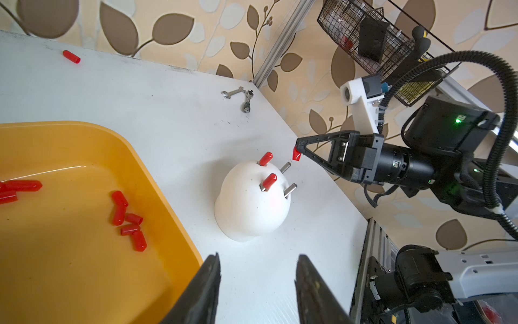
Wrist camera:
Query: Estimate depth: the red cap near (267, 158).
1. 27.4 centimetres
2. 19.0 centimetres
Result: 1.
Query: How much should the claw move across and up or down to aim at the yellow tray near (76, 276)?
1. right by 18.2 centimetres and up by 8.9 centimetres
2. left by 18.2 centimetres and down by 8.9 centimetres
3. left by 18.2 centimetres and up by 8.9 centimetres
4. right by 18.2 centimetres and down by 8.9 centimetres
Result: 2.
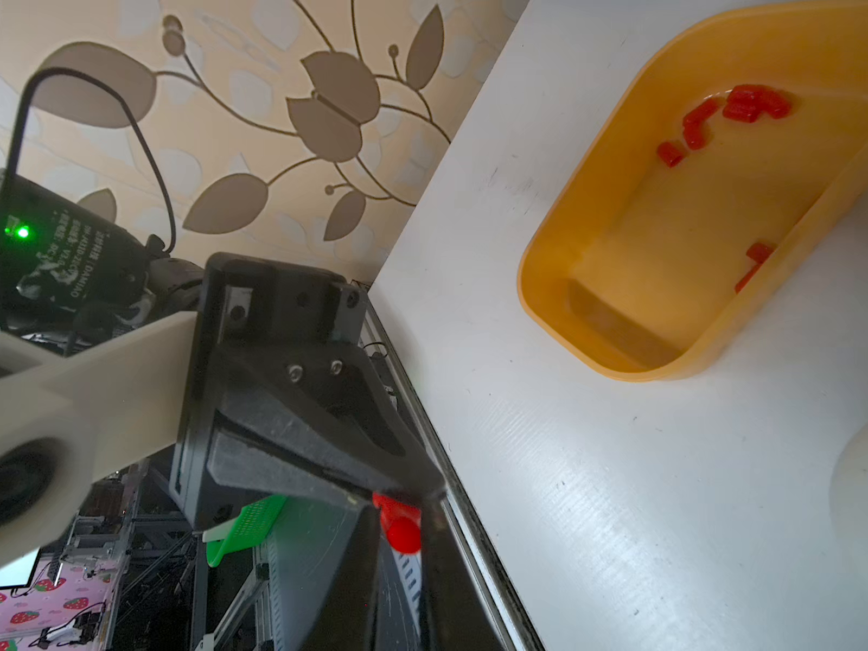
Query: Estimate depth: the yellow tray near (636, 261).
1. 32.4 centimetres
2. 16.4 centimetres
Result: 1.
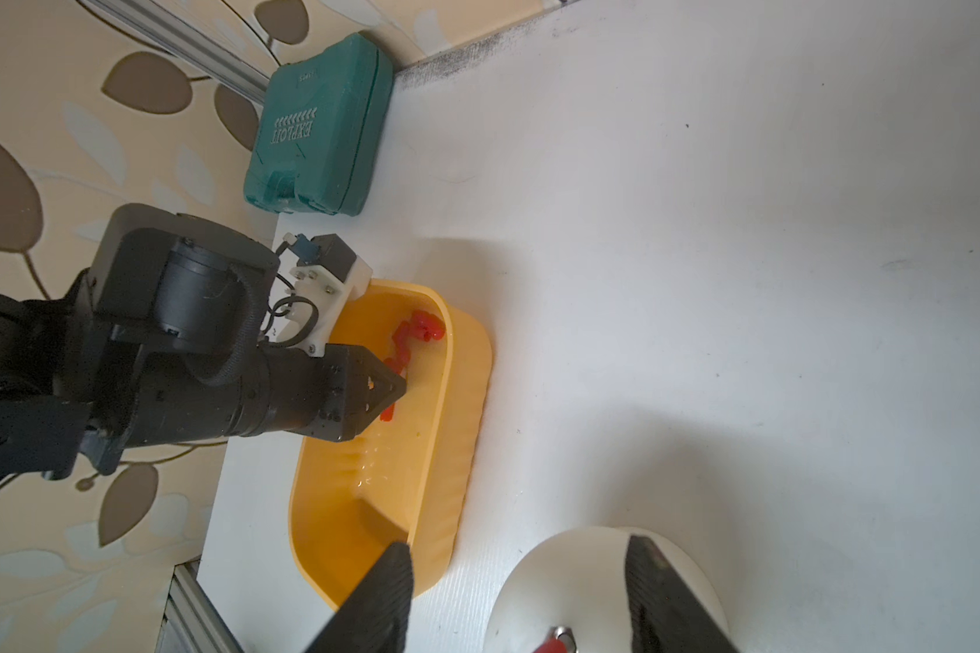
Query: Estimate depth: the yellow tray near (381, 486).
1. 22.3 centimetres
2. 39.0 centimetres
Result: 2.
